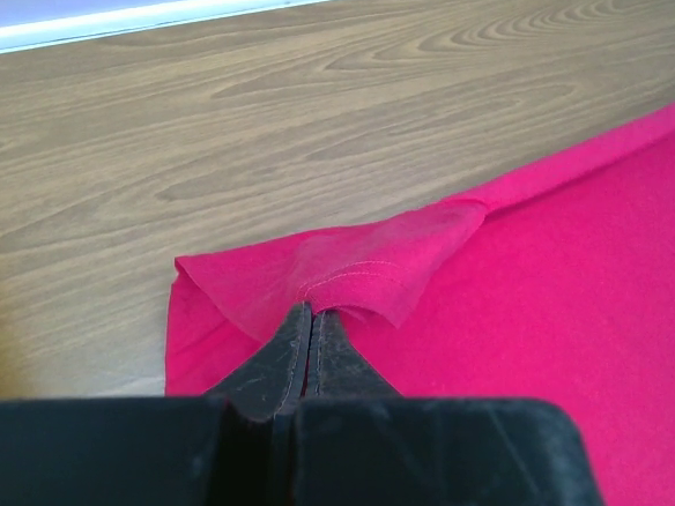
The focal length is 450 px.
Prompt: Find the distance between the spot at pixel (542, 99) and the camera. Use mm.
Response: 420 mm

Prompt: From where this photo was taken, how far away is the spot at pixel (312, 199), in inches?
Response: 13.6 in

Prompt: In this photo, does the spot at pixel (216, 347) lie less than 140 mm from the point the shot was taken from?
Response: No

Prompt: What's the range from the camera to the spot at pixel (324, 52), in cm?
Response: 38.6 cm

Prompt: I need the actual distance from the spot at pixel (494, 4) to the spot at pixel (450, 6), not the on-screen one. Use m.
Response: 0.048 m

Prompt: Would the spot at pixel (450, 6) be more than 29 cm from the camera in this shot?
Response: Yes

